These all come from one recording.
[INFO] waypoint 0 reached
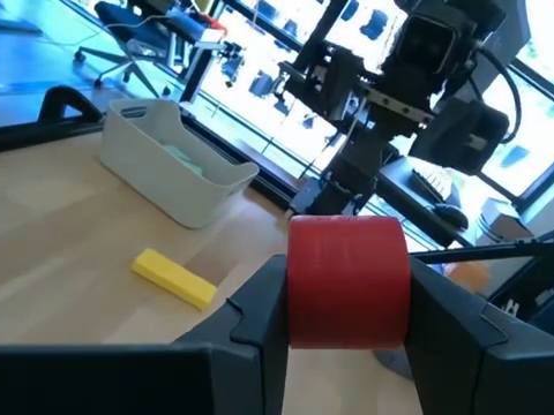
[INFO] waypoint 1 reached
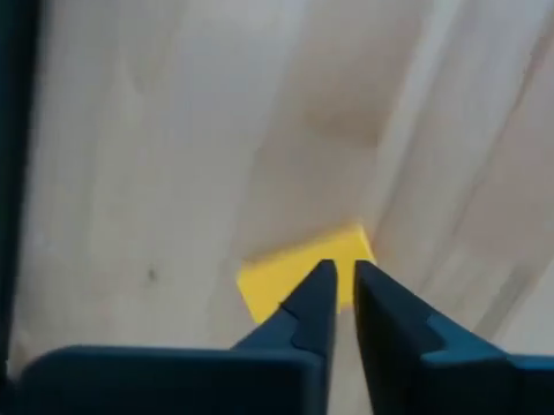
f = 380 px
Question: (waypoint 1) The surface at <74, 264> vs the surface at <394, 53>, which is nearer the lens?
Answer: The surface at <394, 53>.

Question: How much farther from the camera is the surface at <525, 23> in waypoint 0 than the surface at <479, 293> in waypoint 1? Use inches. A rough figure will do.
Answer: 35 inches.

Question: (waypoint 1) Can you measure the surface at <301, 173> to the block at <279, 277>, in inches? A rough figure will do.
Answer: About 2 inches.

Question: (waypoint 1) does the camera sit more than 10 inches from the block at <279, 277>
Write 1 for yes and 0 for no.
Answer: 0

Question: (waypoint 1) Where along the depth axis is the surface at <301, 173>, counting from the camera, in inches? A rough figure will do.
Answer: About 7 inches.

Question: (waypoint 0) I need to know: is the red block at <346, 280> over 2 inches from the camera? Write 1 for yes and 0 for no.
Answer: 1

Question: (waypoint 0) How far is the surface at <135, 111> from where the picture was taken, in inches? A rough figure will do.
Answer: About 23 inches.

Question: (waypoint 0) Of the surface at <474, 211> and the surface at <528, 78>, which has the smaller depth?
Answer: The surface at <528, 78>.

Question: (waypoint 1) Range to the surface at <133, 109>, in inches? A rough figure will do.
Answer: About 7 inches.

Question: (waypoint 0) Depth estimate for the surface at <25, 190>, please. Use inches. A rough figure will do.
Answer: About 17 inches.

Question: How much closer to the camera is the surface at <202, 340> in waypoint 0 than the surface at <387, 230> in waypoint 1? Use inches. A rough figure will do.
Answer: 4 inches.

